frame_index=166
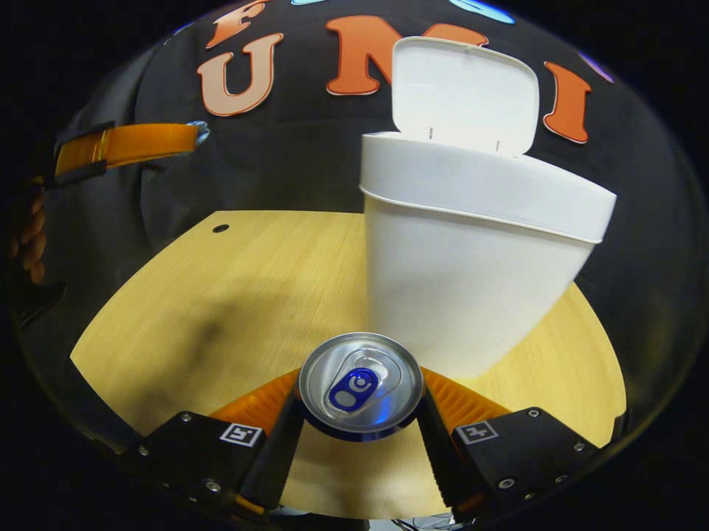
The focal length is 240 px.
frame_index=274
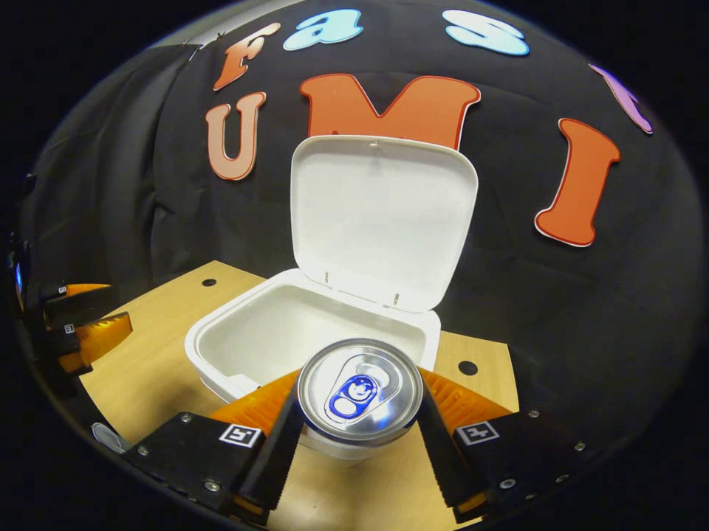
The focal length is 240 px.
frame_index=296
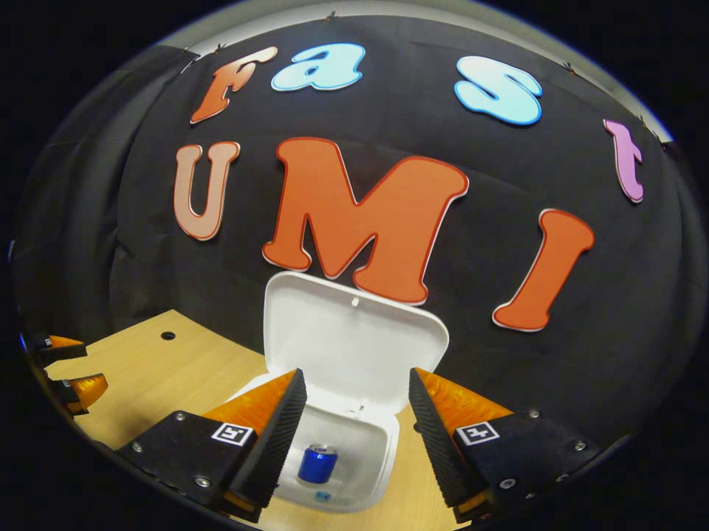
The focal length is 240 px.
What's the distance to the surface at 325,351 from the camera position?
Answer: 23.5 centimetres
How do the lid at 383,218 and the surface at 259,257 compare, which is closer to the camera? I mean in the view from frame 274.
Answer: The lid at 383,218
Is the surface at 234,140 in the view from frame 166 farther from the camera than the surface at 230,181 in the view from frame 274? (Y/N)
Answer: N
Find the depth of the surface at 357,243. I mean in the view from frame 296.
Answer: 41.9 centimetres
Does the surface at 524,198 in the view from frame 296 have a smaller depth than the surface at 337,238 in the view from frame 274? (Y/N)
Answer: N
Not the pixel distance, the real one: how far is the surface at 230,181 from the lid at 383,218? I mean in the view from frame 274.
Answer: 57.4 centimetres
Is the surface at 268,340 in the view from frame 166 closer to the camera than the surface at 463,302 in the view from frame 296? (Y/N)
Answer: Y
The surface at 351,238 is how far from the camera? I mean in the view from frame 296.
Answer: 42.0 centimetres
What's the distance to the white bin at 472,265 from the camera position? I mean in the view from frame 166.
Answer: 14.7 centimetres
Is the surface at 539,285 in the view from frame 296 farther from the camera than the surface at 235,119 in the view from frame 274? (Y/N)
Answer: N
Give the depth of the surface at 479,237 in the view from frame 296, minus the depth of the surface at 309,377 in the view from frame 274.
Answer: 25.6 centimetres
